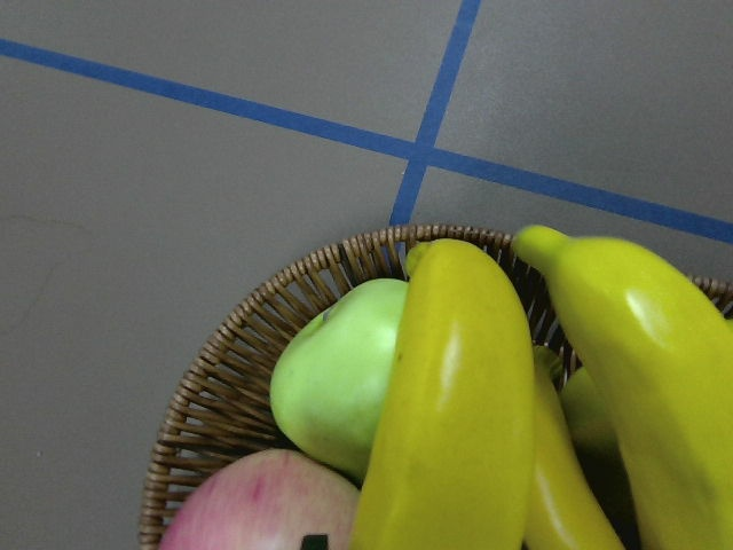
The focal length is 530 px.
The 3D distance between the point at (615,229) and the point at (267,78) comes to 8 inches.
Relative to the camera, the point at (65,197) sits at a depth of 11 inches.
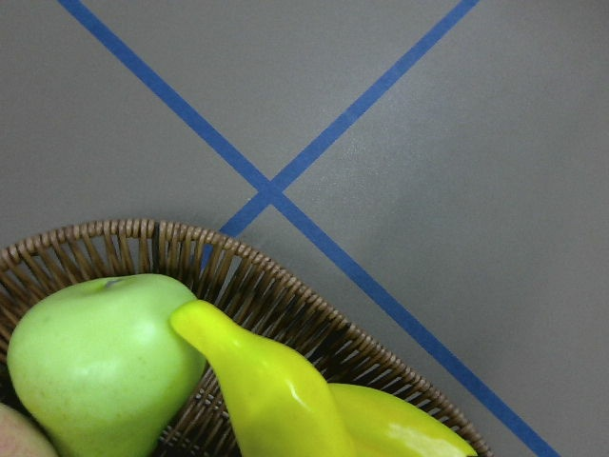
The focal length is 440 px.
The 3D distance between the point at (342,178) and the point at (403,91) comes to 3 inches.
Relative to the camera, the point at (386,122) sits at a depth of 12 inches.
